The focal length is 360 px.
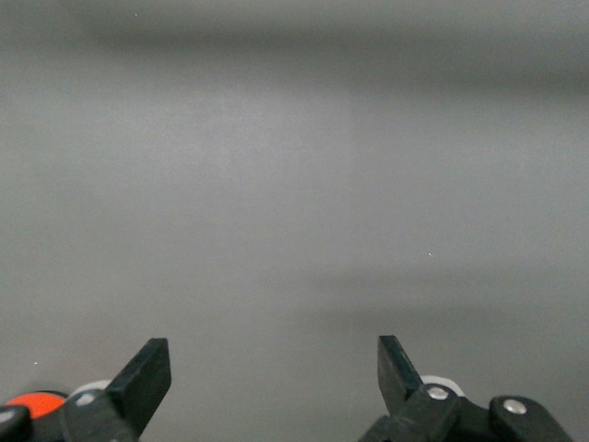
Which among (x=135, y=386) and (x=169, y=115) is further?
(x=169, y=115)

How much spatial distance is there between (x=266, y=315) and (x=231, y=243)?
13.9 centimetres

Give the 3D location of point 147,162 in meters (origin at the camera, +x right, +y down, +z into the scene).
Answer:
(-0.250, -0.104, 0.593)

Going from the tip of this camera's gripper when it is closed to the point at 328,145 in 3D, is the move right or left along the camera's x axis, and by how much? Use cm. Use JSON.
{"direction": "right", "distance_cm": 6.1}

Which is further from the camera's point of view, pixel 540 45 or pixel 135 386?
pixel 540 45

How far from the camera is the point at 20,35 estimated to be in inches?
22.48

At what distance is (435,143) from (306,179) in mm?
221

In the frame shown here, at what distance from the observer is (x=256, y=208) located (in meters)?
0.600

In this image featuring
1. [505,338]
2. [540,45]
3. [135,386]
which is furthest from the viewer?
[505,338]

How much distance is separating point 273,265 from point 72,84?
17.56 inches

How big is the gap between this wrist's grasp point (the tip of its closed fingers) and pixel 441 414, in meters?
0.085

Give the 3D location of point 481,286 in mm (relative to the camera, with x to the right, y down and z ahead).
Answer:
(319, 107, 614)

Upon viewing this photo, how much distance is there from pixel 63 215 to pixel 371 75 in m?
0.566

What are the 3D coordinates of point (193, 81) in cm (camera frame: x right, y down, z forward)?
(-16.9, -23.4, 57.9)

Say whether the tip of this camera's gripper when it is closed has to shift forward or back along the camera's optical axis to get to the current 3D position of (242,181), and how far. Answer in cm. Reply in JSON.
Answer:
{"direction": "forward", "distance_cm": 43.1}

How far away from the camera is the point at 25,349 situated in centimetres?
62.9

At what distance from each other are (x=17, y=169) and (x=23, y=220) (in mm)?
86

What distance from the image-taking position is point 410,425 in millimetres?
86

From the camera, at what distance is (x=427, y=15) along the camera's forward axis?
1.857 ft

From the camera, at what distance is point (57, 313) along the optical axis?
0.621m

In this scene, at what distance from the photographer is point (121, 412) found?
115mm

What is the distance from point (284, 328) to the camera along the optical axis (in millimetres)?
623

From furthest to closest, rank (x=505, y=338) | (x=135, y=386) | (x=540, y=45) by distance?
(x=505, y=338), (x=540, y=45), (x=135, y=386)

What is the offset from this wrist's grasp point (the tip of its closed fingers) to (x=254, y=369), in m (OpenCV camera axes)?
(-0.066, 0.195, 0.467)

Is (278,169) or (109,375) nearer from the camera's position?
(278,169)

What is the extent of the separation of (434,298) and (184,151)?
494 mm

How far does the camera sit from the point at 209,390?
637 mm
